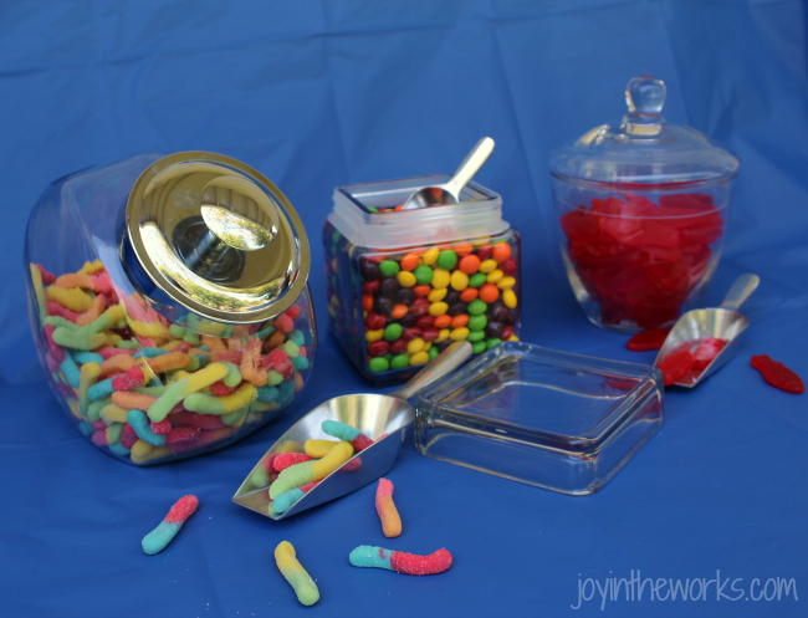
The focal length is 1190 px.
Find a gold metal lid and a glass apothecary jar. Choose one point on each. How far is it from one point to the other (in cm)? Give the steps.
Gold metal lid: pixel (216, 239), depth ~ 68.9 cm
Glass apothecary jar: pixel (169, 304), depth ~ 66.7 cm
Difference across the image ~ 4.4 cm
Depth difference = 68.9 - 66.7 = 2.2 cm
Total distance = sqrt(difference across the image**2 + depth difference**2) = sqrt(4.4**2 + 2.2**2) = 4.9 cm
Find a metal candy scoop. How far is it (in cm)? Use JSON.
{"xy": [362, 418], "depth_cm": 74.6}
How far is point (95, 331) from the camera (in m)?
0.690
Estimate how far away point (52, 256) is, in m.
0.719
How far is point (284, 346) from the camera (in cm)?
73.8
